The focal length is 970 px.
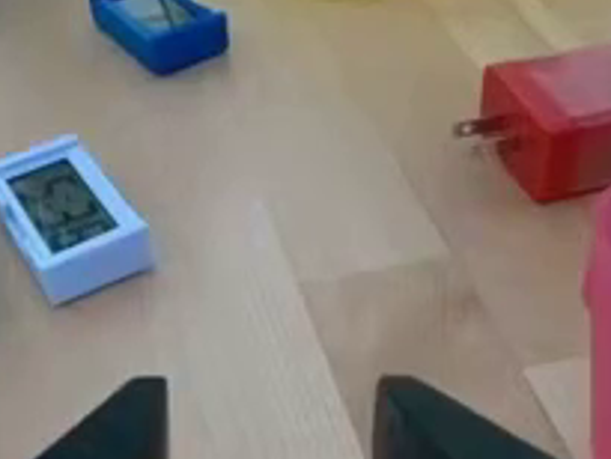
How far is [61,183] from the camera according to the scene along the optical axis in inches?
12.05

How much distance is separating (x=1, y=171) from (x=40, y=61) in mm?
105

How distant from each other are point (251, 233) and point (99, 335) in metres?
0.06

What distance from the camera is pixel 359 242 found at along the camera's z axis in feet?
1.00

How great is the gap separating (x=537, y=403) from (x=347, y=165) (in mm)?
115

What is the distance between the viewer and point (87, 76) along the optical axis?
39.0 cm

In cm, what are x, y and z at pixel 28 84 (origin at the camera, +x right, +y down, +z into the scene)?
(-11.4, -5.9, 38.8)

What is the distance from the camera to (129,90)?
14.96 inches

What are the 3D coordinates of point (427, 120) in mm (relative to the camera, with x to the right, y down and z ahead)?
(42, -39, 354)

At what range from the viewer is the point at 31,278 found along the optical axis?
296 millimetres

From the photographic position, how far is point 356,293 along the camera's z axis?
0.29 metres

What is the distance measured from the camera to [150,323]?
279 mm

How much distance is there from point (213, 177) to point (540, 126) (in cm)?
10.7

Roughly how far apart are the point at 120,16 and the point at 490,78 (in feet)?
0.51

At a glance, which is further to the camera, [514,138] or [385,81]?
[385,81]

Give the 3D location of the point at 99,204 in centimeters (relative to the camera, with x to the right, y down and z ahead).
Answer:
(-6.4, -0.8, 29.6)

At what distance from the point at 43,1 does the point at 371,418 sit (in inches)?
11.23

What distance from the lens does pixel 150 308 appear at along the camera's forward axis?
0.932 feet

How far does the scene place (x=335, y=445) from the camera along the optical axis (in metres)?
0.24

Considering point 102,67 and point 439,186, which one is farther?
point 102,67
